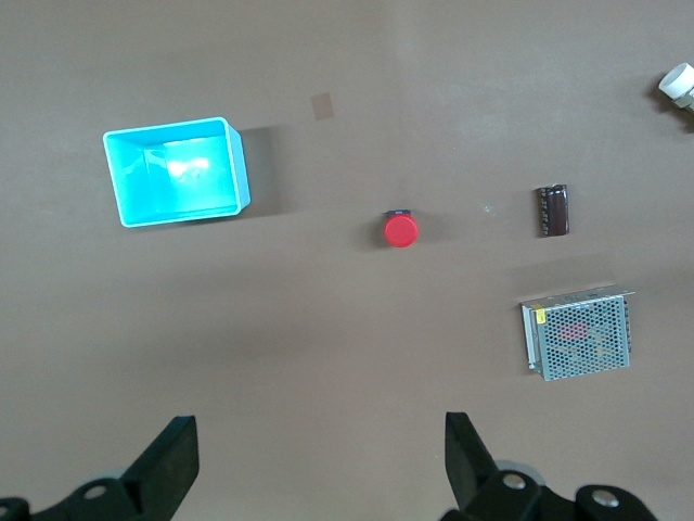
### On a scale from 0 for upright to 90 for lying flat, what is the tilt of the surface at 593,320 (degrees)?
89

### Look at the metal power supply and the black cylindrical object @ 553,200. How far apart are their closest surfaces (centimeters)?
7.8

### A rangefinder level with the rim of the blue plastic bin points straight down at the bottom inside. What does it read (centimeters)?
6.7

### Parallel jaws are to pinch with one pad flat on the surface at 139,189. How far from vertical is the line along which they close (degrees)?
85

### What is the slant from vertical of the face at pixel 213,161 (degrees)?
89

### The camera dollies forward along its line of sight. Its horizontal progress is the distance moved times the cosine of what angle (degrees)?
79

